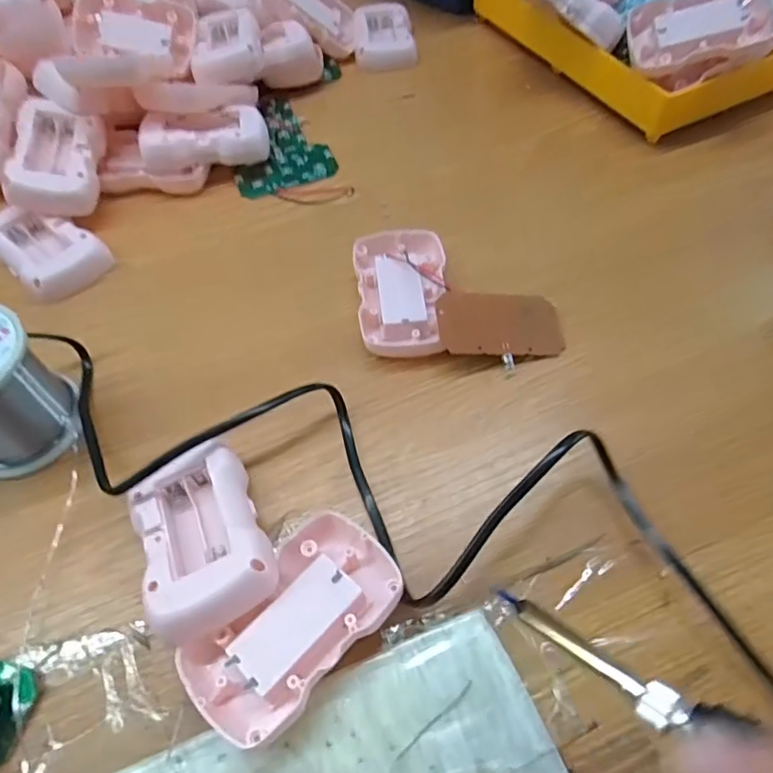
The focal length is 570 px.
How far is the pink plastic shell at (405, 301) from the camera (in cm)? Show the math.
Edges: (401, 229), (401, 358)
Real size ≈ 7.6 cm
Size in the image = 358 - 229 = 129 px
Depth = focal length · real size / size in the image = 570 · 7.6 / 129 = 33.6 cm
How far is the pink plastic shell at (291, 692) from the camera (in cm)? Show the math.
Edges: (376, 541), (202, 717)
Real size ≈ 10.2 cm
Size in the image = √((376 - 202)² + (717 - 541)²) = 247 px
Depth = focal length · real size / size in the image = 570 · 10.2 / 247 = 23.5 cm
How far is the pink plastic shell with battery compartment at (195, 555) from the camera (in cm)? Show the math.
Edges: (164, 466), (221, 631)
Real size ≈ 7.6 cm
Size in the image = √((221 - 164)² + (631 - 466)²) = 175 px
Depth = focal length · real size / size in the image = 570 · 7.6 / 175 = 24.8 cm
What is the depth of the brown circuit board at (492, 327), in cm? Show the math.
Edges: (438, 324), (562, 332)
Real size ≈ 7.0 cm
Size in the image = √((562 - 438)² + (332 - 324)²) = 124 px
Depth = focal length · real size / size in the image = 570 · 7.0 / 124 = 32.2 cm
